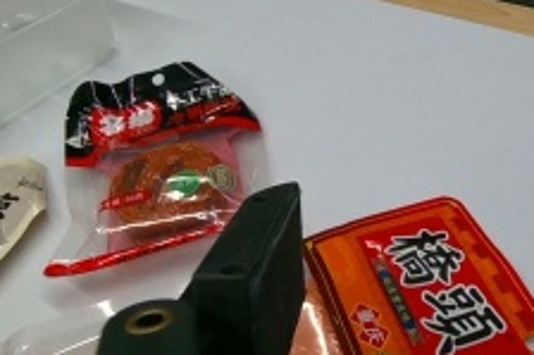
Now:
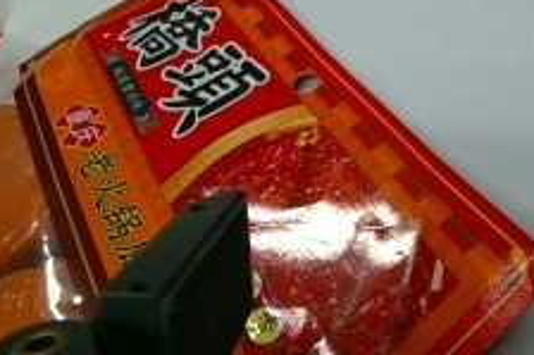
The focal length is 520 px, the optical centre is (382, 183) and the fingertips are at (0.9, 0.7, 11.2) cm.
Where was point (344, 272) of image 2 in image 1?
out of view
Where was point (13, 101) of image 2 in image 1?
[312, 277]
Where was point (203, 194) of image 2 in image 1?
out of view
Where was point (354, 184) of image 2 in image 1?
out of view
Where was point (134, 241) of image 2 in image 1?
out of view
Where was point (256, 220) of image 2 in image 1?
out of view
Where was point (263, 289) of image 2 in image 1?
out of view
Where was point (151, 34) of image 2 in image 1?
[410, 256]
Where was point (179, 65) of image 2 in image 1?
[435, 292]
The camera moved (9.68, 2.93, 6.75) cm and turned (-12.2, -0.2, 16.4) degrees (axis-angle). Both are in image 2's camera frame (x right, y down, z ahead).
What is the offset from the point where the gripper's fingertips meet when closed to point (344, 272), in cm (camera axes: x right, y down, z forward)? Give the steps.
Same point in image 1: out of view, so can't triangulate
Depth by eye ≈ 12.0 cm
Right of the camera = (x - centre x) · depth / focal length = (344 - 382) · 12.0 / 520 = -0.9 cm
Down from the camera = (y - centre y) · depth / focal length = (272 - 183) · 12.0 / 520 = 2.1 cm
Offset = (right, down, depth) - fingertips = (-0.9, 2.1, 12.0) - (0.9, 0.7, 11.2) = (-1.8, 1.4, 0.8) cm
Between the fingers? maybe
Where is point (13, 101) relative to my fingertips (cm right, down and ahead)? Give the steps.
Same point in image 1: (312, 277)
Lens distortion: small
With the camera's turn undone = (312, 277) rotated by (12.2, 0.2, -16.4) degrees = (328, 182)
Disparity in x = 328 - 13 = 315 px
Pixels from centre = 328 - 382 = -54 px
Depth = (focal length · move right - pixels from centre · move ahead) / disparity = (520 · 9.68 - (-54) · 6.75) / 315 = (5033.6 - (-364.5)) / 315 = 5398.1 / 315 = 17.1 cm
Right of the camera ≈ -12.3 cm
Down from the camera ≈ -2.7 cm
Offset = (right, down, depth) - fingertips = (-12.3, -2.7, 17.1) - (0.9, 0.7, 11.2) = (-13.2, -3.4, 5.9) cm
Between the fingers? no
